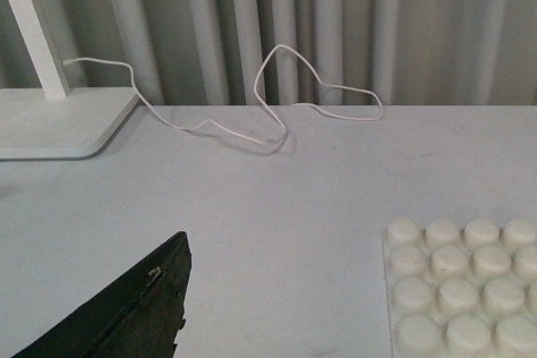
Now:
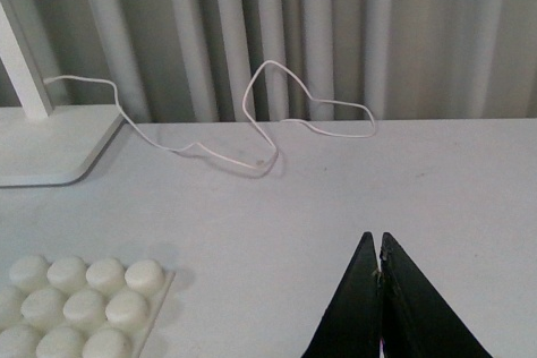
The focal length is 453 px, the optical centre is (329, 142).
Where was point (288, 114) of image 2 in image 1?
[298, 98]
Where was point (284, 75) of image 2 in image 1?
[295, 59]
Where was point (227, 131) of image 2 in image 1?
[238, 113]
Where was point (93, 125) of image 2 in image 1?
[109, 105]
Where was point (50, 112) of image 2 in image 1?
[68, 93]
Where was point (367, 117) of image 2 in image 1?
[375, 102]
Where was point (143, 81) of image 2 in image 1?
[158, 65]
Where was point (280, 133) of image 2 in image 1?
[290, 115]
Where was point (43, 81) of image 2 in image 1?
[63, 62]
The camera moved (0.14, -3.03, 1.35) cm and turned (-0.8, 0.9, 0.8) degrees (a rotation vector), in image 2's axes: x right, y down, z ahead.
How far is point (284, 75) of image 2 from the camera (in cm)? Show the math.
Match in image 1: (295, 59)
Lens distortion: small
Without the rotation = (295, 59) rotated by (0.8, -0.9, -0.8) degrees = (287, 53)
Disparity in y = 53 - 75 = -22 px
Pixels from centre = 53 - 142 = -89 px
Depth = (focal length * move down - pixels from centre * move ahead) / disparity = (453 * (-3.03) - (-89) * 1.35) / (-22) = (-1372.59 - (-120.15)) / (-22) = -1252.44 / (-22) = 56.9 cm
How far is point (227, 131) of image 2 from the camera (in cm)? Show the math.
Match in image 1: (238, 113)
Lens distortion: small
Without the rotation = (238, 113) rotated by (0.8, -0.9, -0.8) degrees = (230, 108)
Disparity in y = 108 - 131 = -23 px
Pixels from centre = 108 - 142 = -34 px
Depth = (focal length * move down - pixels from centre * move ahead) / disparity = (453 * (-3.03) - (-34) * 1.35) / (-23) = (-1372.59 - (-45.9)) / (-23) = -1326.69 / (-23) = 57.7 cm
